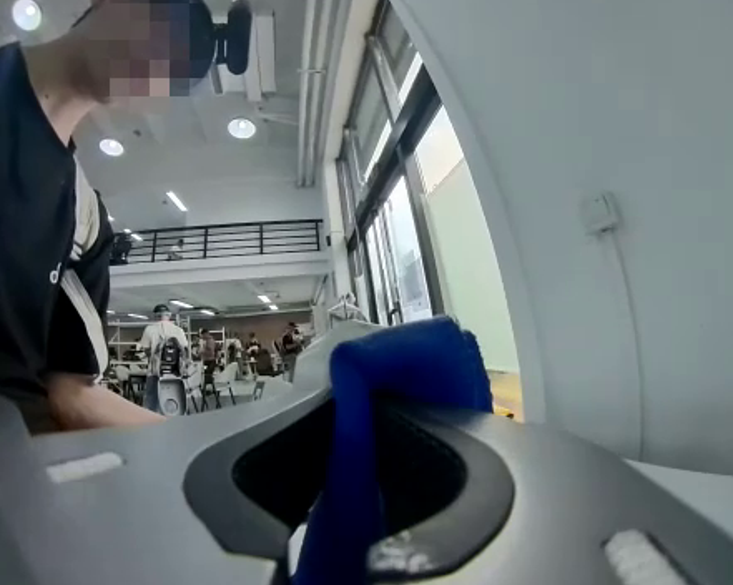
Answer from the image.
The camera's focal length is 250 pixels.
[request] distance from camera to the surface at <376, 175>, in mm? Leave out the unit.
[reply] 2354
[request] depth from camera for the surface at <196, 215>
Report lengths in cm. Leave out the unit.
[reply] 471.1
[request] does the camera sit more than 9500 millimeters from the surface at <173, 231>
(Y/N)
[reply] N
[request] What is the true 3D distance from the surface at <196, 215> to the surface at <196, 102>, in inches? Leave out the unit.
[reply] 92.8
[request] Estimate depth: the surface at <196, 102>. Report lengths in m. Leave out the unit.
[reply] 3.304
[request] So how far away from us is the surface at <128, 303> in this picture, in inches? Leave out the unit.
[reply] 195.4
